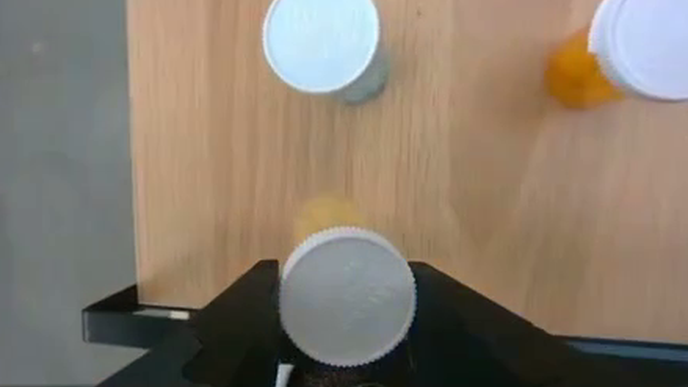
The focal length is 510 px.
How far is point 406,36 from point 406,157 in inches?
1.56

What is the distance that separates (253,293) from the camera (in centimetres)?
8.7

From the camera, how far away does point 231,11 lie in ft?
0.578

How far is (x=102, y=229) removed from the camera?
1.322 meters

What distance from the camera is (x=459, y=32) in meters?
0.167

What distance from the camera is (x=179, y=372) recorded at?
5.9 centimetres

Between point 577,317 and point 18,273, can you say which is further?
point 18,273

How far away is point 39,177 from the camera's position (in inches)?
52.58

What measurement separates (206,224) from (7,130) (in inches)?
57.75

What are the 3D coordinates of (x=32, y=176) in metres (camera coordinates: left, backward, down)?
(0.873, -1.339, -0.049)

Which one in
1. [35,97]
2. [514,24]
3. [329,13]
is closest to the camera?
[329,13]

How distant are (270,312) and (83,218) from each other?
4.679 feet

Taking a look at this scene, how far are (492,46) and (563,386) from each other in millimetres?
128

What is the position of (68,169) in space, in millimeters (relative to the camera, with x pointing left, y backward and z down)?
(753, -1317, -64)

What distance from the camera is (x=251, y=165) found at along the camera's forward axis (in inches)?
7.14

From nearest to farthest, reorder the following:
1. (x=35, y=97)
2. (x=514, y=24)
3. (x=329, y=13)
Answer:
1. (x=329, y=13)
2. (x=514, y=24)
3. (x=35, y=97)

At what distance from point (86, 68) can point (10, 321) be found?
79.4cm

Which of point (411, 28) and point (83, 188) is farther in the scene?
point (83, 188)

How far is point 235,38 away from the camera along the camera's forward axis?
17.7 centimetres

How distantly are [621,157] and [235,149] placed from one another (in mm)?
126

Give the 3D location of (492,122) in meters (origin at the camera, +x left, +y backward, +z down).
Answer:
(-0.047, -0.168, -0.023)

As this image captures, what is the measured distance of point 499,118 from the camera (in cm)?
16.8
